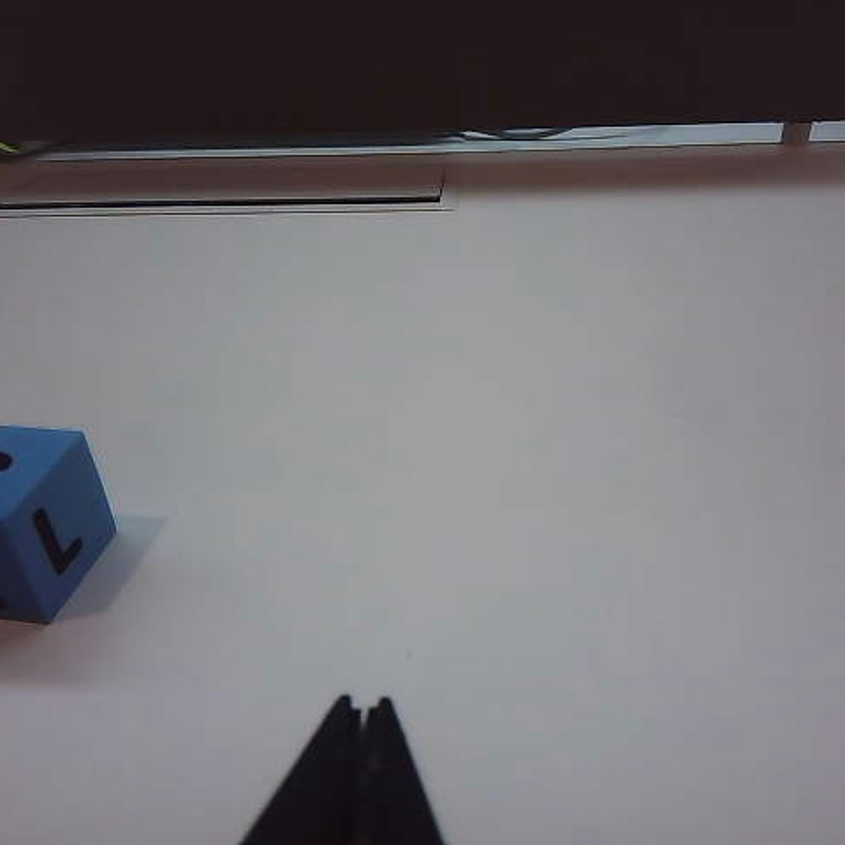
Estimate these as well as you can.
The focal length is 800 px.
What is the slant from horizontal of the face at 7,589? 88 deg
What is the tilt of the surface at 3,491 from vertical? 89 deg
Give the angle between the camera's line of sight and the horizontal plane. 34 deg
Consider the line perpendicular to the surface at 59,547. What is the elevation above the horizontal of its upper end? 2 deg
